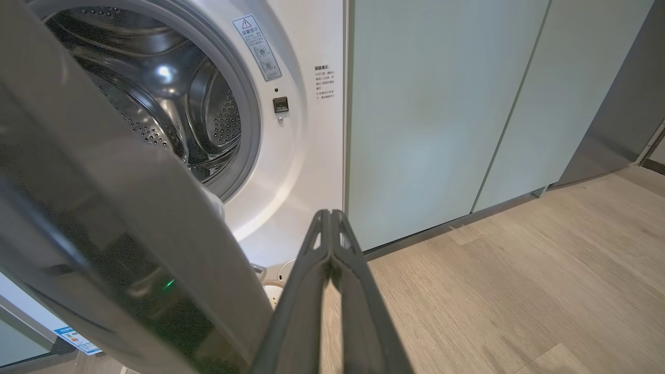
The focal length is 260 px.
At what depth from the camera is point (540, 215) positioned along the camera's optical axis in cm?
86.7

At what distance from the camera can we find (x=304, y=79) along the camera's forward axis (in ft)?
1.16

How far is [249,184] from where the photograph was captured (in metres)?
0.44

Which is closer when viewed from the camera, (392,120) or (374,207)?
(392,120)

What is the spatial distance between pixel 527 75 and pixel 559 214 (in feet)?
2.03

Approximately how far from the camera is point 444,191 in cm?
64.6

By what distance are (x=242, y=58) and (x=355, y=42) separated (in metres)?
0.15

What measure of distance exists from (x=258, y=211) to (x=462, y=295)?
0.55m

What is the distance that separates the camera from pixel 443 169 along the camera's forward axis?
0.59 meters

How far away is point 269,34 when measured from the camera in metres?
0.32

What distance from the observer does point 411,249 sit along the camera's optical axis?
76.7cm

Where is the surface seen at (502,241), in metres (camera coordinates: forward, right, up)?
(0.782, 0.530, -0.184)

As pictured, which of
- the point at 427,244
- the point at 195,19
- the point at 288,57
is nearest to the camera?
the point at 195,19

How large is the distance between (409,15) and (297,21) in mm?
166

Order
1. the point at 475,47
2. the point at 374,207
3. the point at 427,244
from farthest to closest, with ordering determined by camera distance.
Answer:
the point at 427,244, the point at 374,207, the point at 475,47

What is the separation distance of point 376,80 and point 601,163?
115.4 cm

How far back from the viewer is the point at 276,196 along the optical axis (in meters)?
0.46

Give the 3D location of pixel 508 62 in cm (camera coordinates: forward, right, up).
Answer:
(48.4, 34.7, 23.6)

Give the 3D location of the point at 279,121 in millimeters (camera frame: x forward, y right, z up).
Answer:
(392, -80, 93)

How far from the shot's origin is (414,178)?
1.858 feet

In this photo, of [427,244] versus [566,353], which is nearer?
[566,353]

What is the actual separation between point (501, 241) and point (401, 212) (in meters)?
0.41
